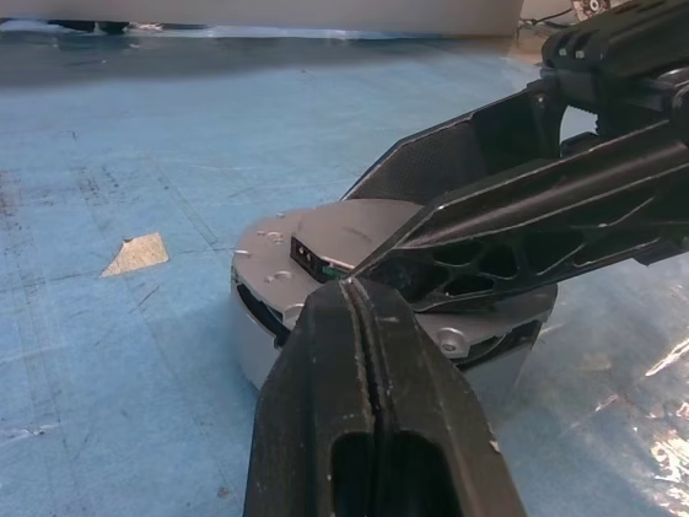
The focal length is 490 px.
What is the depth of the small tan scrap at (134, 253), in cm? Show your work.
Actual size: about 2.3 cm
Edges: (112, 260), (165, 245)
Apparent size = sqrt((165 - 112)^2 + (260 - 245)^2) = 55 px
Depth = focal length * actual size / apparent size = 490 * 2.3 / 55 = 20.5 cm
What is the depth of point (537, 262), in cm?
10.1
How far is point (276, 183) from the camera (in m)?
0.275
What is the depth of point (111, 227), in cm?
22.6
